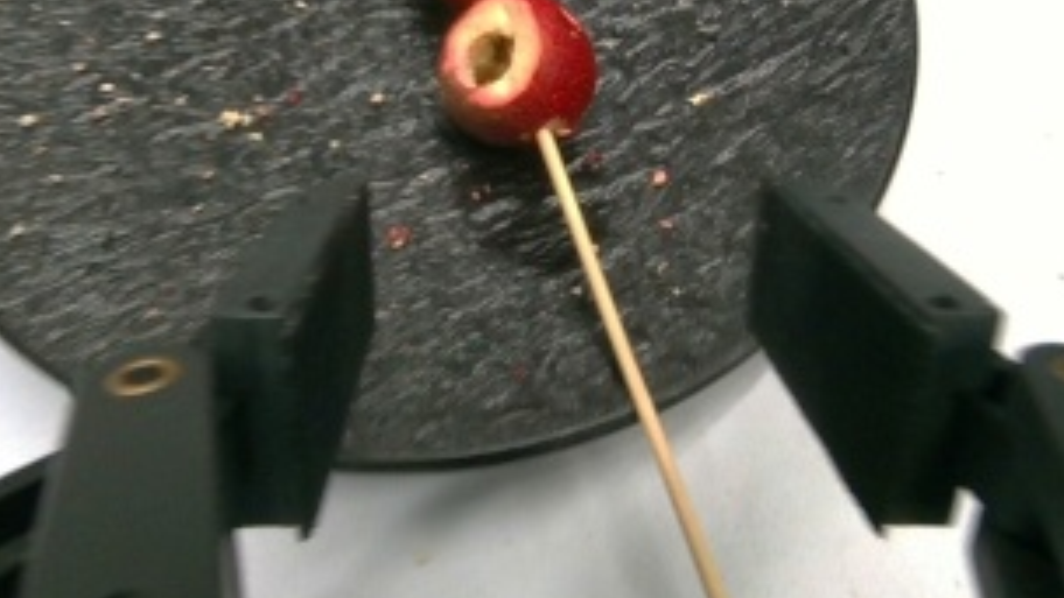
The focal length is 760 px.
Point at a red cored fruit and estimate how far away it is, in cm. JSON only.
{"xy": [516, 64], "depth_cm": 13.8}
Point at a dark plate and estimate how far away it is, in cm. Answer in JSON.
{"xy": [82, 26], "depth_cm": 15.6}
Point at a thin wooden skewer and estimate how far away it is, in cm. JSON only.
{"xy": [638, 393], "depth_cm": 12.0}
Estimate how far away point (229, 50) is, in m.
0.160
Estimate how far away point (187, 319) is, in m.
0.128
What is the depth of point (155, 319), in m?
0.127
